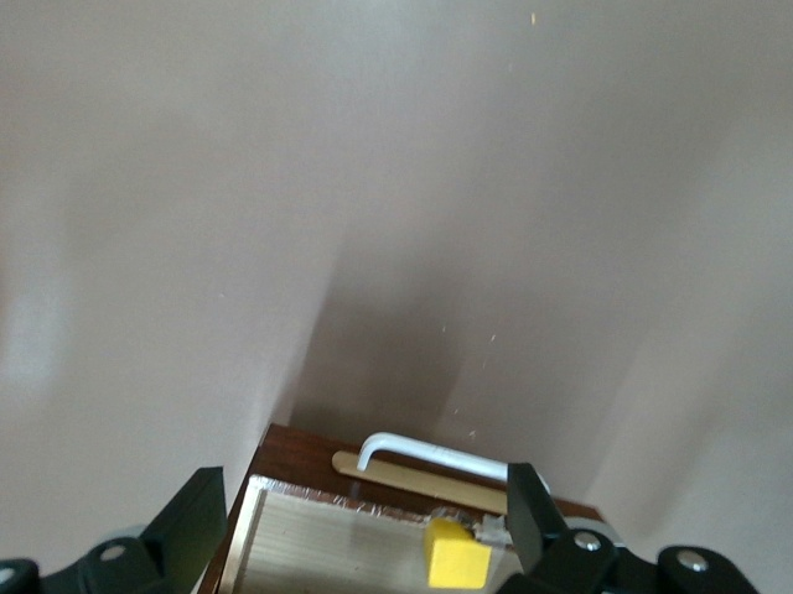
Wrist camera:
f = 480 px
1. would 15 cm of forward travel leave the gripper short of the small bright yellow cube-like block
yes
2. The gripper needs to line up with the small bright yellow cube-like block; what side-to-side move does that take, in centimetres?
right: 6.2 cm
